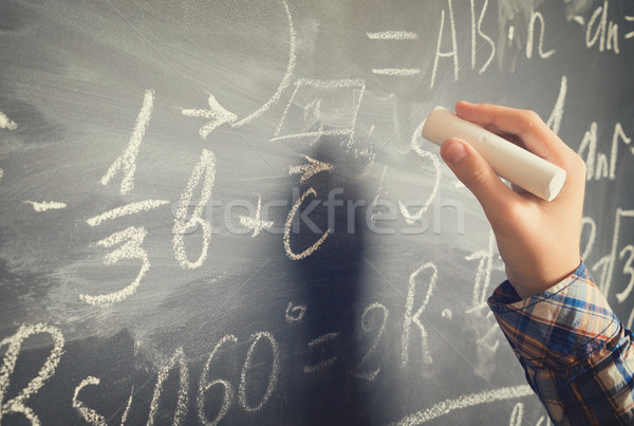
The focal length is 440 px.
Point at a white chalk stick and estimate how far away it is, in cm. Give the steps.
Location: (498, 153)
Endpoints: (428, 115), (560, 187)
Span in pixels = sqrt((560 - 428)**2 + (187 - 115)**2) = 150 px
Physical span ~ 9.0 cm
Distance = focal length * physical span / span in pixels = 440 * 9.0 / 150 = 26.4 cm
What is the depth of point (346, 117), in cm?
34.3
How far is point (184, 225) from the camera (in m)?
0.299
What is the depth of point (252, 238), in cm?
32.1
